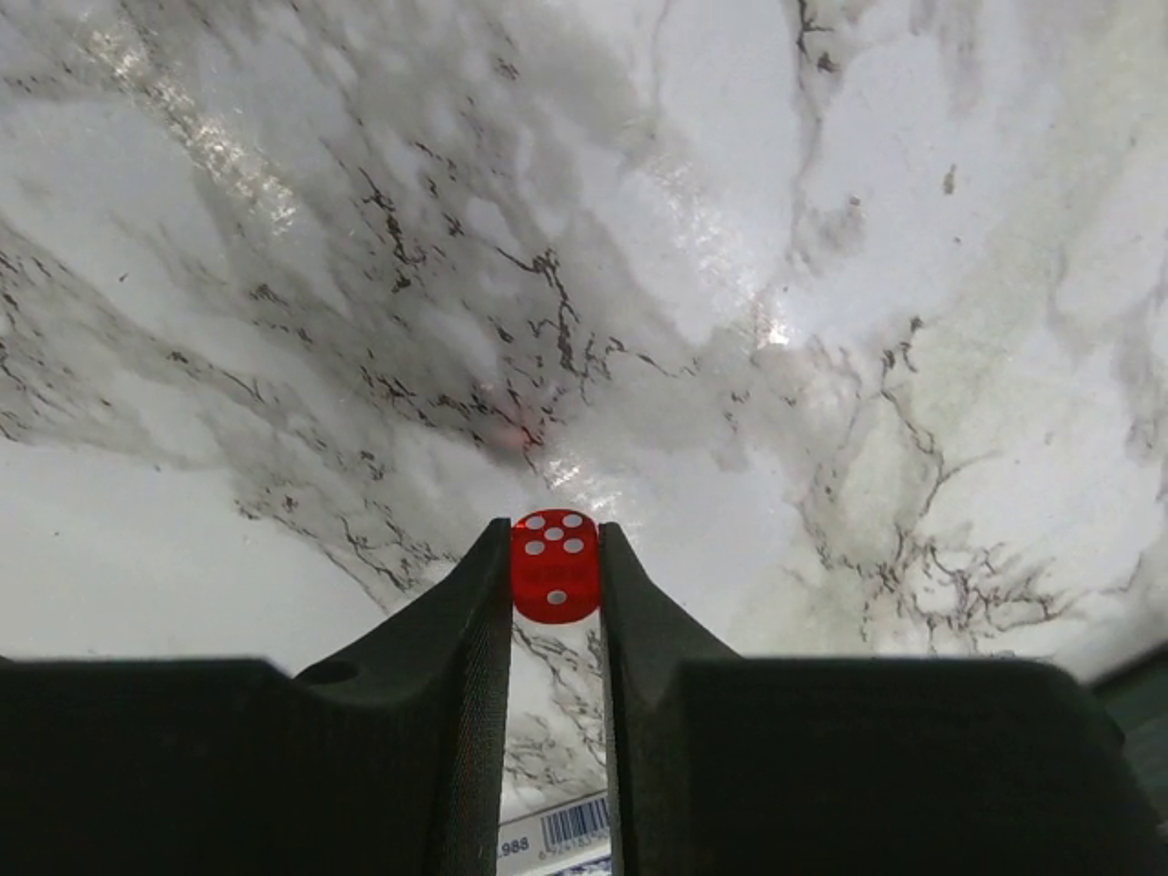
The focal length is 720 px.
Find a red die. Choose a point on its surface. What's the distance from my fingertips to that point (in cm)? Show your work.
Where the fingertips would meet: at (557, 537), depth ~ 14.9 cm
Red die: at (553, 542), depth ~ 12.9 cm
Forward = object depth - fingertip depth = 12.9 - 14.9 = -2.0 cm
Right of the fingertips ~ 0.0 cm
Down from the fingertips ~ -0.2 cm
Total distance = sqrt(forward**2 + right**2 + down**2) = sqrt((-2.0)**2 + 0.0**2 + (-0.2)**2) = 2.0 cm
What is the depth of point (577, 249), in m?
0.146
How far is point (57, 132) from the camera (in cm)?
11.7
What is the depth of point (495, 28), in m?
0.122
